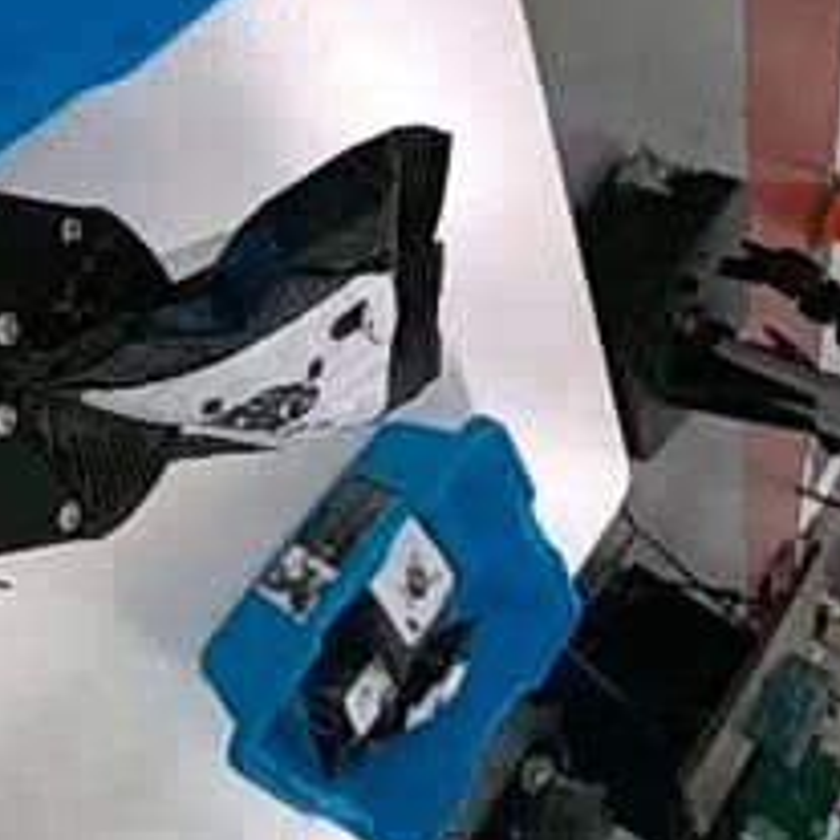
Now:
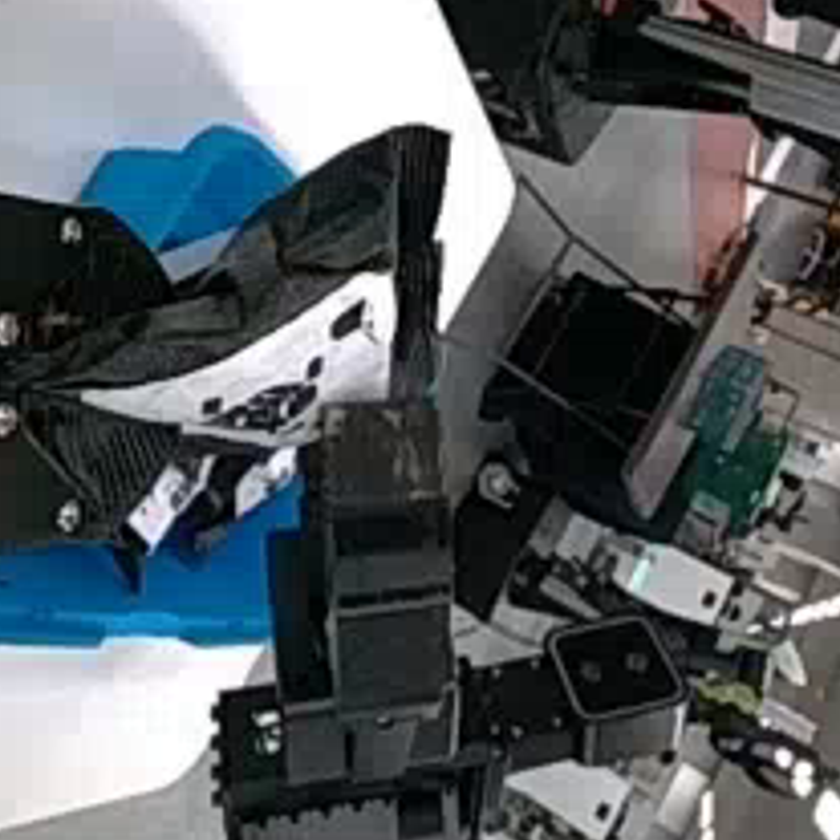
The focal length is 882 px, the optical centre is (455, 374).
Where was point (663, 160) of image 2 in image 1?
[728, 465]
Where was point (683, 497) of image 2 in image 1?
[738, 819]
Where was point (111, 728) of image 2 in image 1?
out of view
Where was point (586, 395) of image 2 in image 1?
[642, 691]
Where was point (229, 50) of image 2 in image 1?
[467, 359]
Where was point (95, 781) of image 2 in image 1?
out of view
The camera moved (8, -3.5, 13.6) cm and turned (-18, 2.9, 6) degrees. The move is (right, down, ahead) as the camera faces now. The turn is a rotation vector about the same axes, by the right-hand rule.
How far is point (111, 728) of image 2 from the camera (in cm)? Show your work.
Same point in image 1: out of view, so can't triangulate
Depth ≈ 59.3 cm
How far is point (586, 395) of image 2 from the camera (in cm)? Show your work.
Same point in image 1: (642, 691)
Lens distortion: small
Without the rotation = (642, 691) rotated by (18, -2.9, -6) degrees = (603, 383)
Shift in x = 603 − 586 = 17 px
Pixels from centre = 603 − 455 = 148 px
Depth = (focal length × move right − pixels from centre × move ahead) ÷ shift = (882 × 8 − 148 × 13.6) ÷ 17 = (7056 − 2012.8) ÷ 17 = 5043.2 ÷ 17 = 296.7 cm
